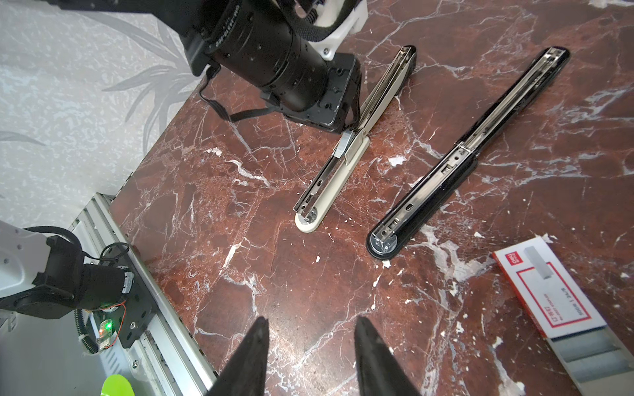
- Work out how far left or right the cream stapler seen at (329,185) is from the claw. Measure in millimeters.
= 32 to the right
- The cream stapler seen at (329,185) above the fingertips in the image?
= yes
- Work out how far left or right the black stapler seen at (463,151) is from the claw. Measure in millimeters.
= 170 to the right
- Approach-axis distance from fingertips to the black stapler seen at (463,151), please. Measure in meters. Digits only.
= 0.174
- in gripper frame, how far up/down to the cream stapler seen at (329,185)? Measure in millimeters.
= 33 down
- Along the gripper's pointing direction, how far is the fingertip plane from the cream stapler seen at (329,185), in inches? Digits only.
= 8.5
